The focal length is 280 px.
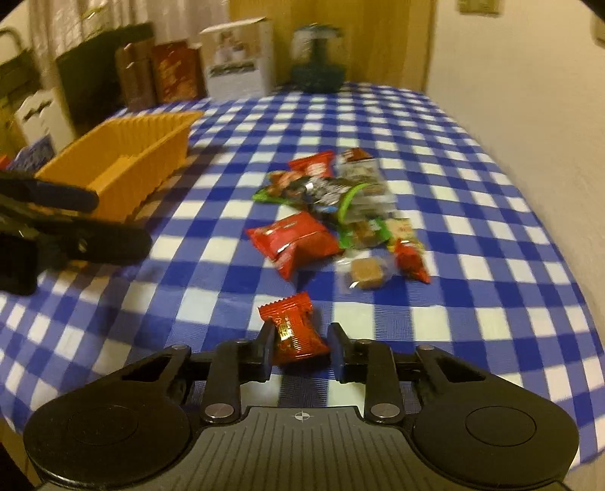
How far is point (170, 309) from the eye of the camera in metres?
0.191

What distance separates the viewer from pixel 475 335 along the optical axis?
0.169 metres

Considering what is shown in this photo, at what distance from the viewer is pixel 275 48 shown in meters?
0.559

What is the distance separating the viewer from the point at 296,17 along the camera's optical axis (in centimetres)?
49.5

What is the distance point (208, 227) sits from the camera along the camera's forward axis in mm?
253

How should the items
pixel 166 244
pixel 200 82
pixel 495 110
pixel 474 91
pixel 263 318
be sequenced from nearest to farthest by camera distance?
pixel 263 318 < pixel 166 244 < pixel 495 110 < pixel 474 91 < pixel 200 82

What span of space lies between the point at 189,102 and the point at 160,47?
0.173 m

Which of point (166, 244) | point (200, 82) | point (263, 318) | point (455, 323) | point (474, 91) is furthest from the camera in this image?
point (200, 82)

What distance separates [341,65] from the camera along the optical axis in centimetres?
51.8

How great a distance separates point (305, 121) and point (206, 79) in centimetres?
29.3

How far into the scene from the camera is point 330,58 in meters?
0.495

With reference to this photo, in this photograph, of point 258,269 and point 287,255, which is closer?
point 287,255

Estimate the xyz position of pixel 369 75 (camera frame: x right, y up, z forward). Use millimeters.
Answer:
(177, 481, 604)

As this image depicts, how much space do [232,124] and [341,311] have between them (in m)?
0.399

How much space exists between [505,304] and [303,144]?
0.314 metres

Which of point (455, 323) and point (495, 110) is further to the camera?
point (495, 110)

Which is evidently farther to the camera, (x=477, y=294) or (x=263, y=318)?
(x=477, y=294)

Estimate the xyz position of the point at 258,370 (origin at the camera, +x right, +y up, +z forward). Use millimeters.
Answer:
(-14, -36, 89)

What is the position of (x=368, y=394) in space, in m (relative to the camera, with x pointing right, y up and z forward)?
(0.017, -0.033, 0.064)

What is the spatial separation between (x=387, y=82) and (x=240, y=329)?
724mm

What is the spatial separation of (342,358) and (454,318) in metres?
0.130

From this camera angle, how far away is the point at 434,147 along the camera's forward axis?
373mm

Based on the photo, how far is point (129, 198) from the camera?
0.260 meters
